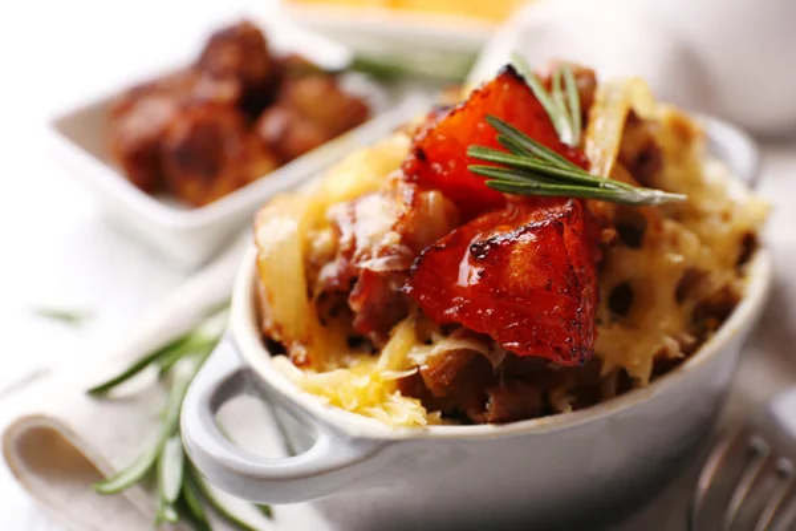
### How much is the width of the caramelized orange vegetable piece located at column 518, row 279?
34 mm.

### How long is the rosemary sprig located at column 549, row 171 in actual size?
43 mm.

### real length of the baked pasta?
102 mm.

